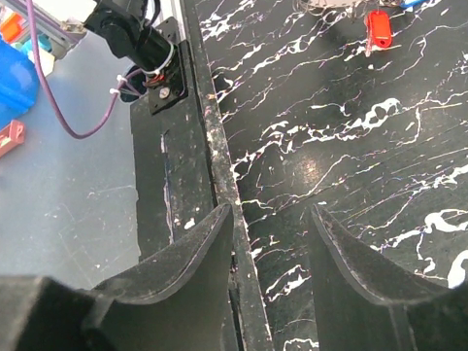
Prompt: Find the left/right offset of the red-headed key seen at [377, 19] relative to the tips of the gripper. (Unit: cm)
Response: Right by 11.7 centimeters.

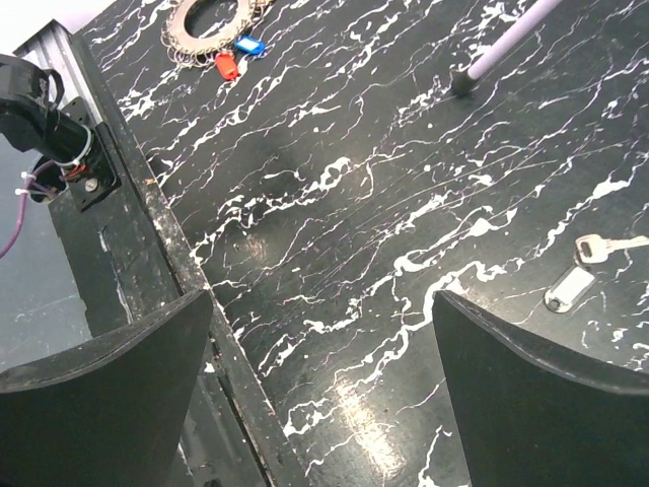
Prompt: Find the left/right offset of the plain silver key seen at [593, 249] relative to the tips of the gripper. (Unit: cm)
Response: Right by 22.4 centimeters.

